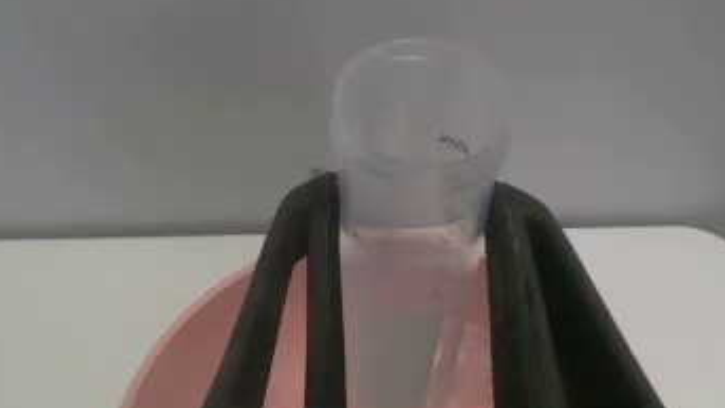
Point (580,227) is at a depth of 33.2 centimetres.
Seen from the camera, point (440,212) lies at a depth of 11.9 centimetres.
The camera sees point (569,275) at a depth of 10.2 centimetres.
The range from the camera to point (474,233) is 12.5 centimetres.
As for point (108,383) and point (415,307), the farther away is point (108,383).
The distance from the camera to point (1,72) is 25.8 centimetres.
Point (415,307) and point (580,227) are 22.0 centimetres apart.
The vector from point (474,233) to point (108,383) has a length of 20.6 centimetres.
